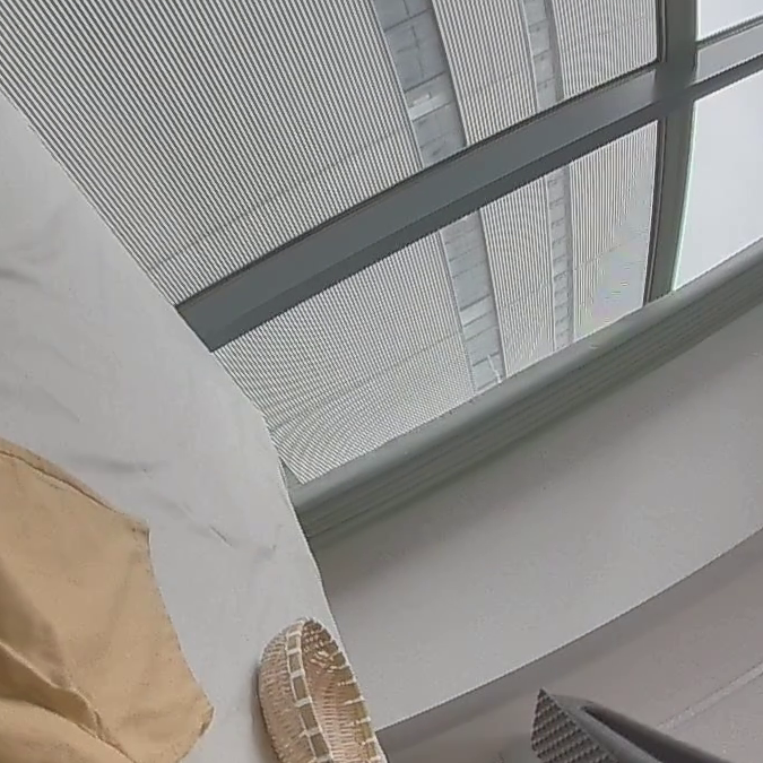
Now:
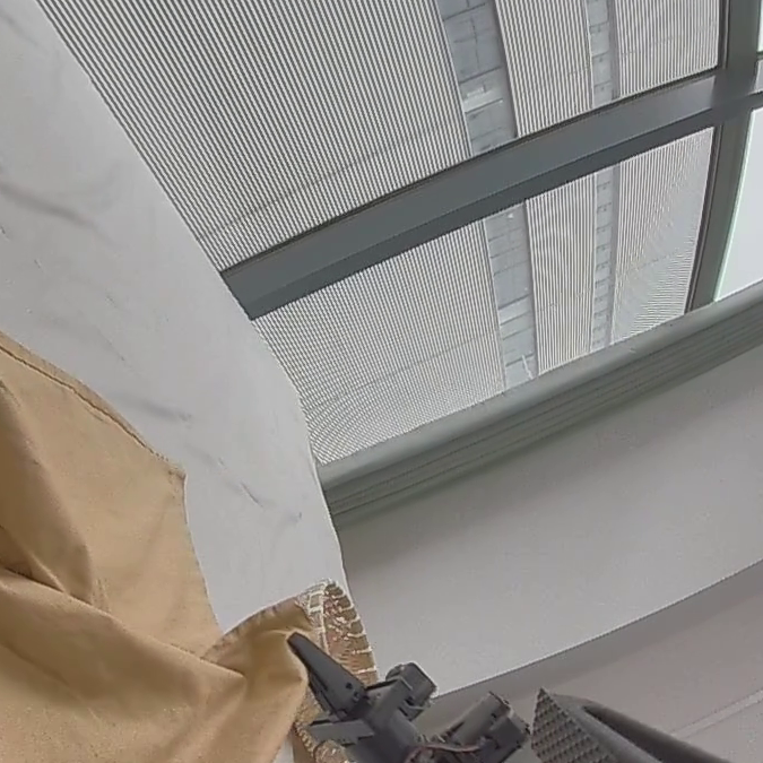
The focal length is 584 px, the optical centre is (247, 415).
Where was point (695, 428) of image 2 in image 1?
[666, 416]
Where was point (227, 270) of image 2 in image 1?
[184, 303]
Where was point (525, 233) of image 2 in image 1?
[481, 234]
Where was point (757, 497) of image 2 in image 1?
[733, 479]
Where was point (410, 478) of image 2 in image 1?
[387, 491]
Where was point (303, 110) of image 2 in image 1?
[248, 136]
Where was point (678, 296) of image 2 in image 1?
[637, 287]
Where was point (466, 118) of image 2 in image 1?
[414, 126]
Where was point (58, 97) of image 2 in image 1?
out of view
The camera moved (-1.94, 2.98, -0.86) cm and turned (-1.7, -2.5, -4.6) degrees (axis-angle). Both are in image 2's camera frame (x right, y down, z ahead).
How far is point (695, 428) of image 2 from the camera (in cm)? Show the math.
In image 1: (666, 416)
Lens distortion: too large to triangulate
Estimated depth ≈ 193.1 cm
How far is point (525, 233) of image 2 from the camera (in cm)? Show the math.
In image 1: (481, 234)
Lens distortion: too large to triangulate
Estimated depth ≈ 157.8 cm
